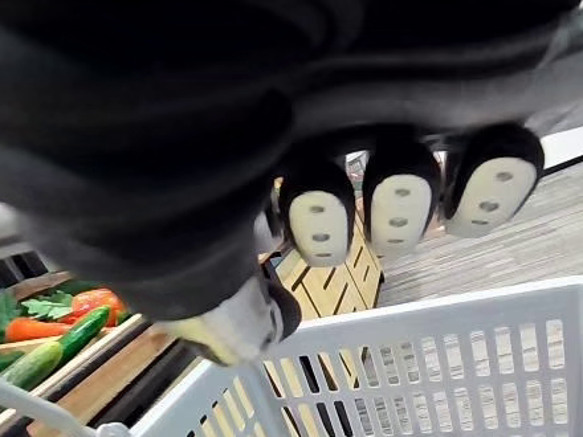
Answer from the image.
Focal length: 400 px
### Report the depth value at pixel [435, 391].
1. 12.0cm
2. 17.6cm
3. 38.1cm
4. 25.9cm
4.

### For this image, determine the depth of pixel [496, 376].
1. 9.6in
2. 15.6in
1.

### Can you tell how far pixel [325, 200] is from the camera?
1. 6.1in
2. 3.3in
2.

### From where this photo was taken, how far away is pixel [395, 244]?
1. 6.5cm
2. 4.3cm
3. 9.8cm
3.

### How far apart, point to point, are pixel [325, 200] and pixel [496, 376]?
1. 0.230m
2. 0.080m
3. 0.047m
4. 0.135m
1.

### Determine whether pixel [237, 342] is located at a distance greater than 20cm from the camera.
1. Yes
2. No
2.

